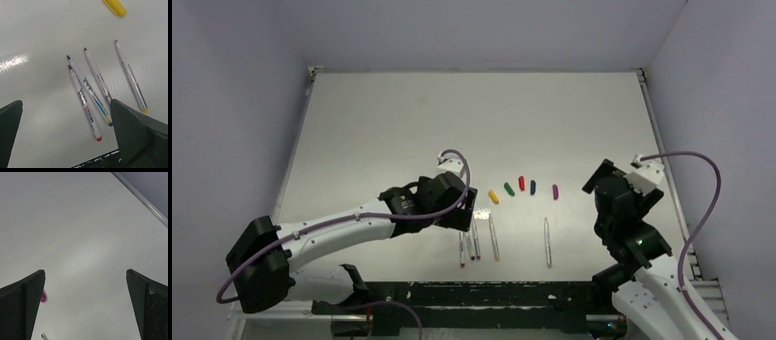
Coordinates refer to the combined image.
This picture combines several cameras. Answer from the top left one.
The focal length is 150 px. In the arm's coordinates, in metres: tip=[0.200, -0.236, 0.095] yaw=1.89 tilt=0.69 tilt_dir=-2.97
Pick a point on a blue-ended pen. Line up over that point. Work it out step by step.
Blue-ended pen: pixel (89, 92)
Where the gripper would land: (61, 85)
Offset right in the picture ≈ 0.041 m
Offset up in the picture ≈ -0.012 m
Picture right, in the arm's axes = (cos(yaw), sin(yaw)) = (cos(1.89), sin(1.89)) = (-0.314, 0.949)
Picture up, in the arm's axes = (-sin(yaw), cos(yaw)) = (-0.949, -0.314)
Move = offset right × picture right + offset up × picture up = 0.041 × (-0.314, 0.949) + (-0.012) × (-0.949, -0.314) = (-0.001, 0.043) m
Goal = tip + move = (0.200, -0.236) + (-0.001, 0.043) = (0.199, -0.193) m
Distance to move = √((-0.001)² + 0.043²) = 0.043 m
Lined up before the move (within 0.02 m)? 0.043 ≥ 0.02, so no
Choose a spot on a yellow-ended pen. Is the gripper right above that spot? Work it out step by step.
Yellow-ended pen: pixel (131, 76)
Where the gripper would land: (61, 85)
Offset right in the picture ≈ 0.108 m
Offset up in the picture ≈ 0.014 m
Picture right, in the arm's axes = (cos(yaw), sin(yaw)) = (cos(1.89), sin(1.89)) = (-0.314, 0.949)
Picture up, in the arm's axes = (-sin(yaw), cos(yaw)) = (-0.949, -0.314)
Move = offset right × picture right + offset up × picture up = 0.108 × (-0.314, 0.949) + 0.014 × (-0.949, -0.314) = (-0.047, 0.098) m
Goal = tip + move = (0.200, -0.236) + (-0.047, 0.098) = (0.153, -0.138) m
Distance to move = √((-0.047)² + 0.098²) = 0.109 m
Lined up (within 0.02 m)? 0.109 ≥ 0.02, so no
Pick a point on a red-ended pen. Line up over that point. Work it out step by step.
Red-ended pen: pixel (83, 103)
Where the gripper would land: (61, 85)
Offset right in the picture ≈ 0.035 m
Offset up in the picture ≈ -0.029 m
Picture right, in the arm's axes = (cos(yaw), sin(yaw)) = (cos(1.89), sin(1.89)) = (-0.314, 0.949)
Picture up, in the arm's axes = (-sin(yaw), cos(yaw)) = (-0.949, -0.314)
Move = offset right × picture right + offset up × picture up = 0.035 × (-0.314, 0.949) + (-0.029) × (-0.949, -0.314) = (0.017, 0.042) m
Goal = tip + move = (0.200, -0.236) + (0.017, 0.042) = (0.217, -0.194) m
Distance to move = √(0.017² + 0.042²) = 0.045 m
Lined up before the move (within 0.02 m)? 0.045 ≥ 0.02, so no
